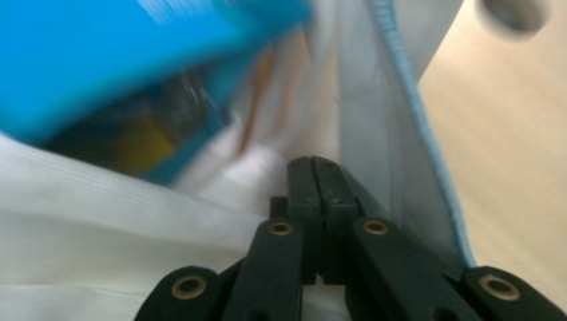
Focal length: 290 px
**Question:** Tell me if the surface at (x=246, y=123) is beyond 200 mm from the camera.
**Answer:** no

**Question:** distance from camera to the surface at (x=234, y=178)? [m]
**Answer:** About 0.137 m from the camera.

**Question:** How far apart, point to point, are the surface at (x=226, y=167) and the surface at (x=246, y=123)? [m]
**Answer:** Roughly 0.024 m.

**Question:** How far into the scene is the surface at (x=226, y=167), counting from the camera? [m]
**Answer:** The depth is 0.140 m.

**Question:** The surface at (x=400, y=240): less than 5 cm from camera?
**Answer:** no

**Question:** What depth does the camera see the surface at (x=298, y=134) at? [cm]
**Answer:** Estimated at 14.4 cm.

